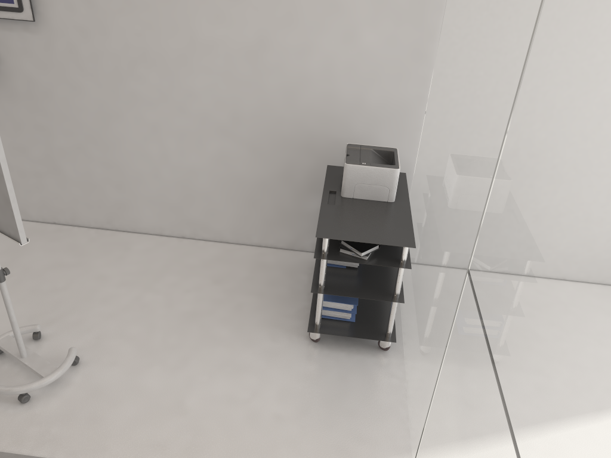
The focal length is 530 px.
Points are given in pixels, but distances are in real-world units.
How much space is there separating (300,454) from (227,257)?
1.85 metres

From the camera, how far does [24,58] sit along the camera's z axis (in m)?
3.77

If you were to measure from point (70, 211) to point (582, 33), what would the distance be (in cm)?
413

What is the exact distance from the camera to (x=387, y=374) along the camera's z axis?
329 centimetres

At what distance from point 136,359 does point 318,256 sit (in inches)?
51.3

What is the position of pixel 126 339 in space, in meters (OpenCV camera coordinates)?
(-1.15, 0.71, 3.41)

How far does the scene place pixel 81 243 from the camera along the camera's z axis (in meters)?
4.28

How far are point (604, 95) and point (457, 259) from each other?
121 cm

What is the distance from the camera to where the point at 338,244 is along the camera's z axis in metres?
3.21

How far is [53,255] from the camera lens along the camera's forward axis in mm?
4121

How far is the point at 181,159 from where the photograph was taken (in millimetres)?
4066

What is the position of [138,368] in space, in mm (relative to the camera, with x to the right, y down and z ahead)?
(-1009, 847, 3203)

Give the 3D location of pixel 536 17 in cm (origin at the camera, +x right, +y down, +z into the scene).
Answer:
(70, -64, 160)

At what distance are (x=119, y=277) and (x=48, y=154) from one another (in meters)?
1.16

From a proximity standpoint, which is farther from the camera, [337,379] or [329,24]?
[329,24]

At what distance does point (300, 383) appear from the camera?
125 inches

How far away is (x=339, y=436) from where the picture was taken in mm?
2886

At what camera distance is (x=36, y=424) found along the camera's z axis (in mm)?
2828

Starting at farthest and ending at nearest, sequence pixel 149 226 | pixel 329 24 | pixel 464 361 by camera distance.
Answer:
pixel 149 226 > pixel 329 24 > pixel 464 361

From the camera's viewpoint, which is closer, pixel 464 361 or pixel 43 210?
pixel 464 361

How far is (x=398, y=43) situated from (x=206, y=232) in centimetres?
212

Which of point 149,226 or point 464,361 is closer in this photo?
point 464,361

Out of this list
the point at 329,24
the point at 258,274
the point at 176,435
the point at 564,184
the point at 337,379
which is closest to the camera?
the point at 564,184
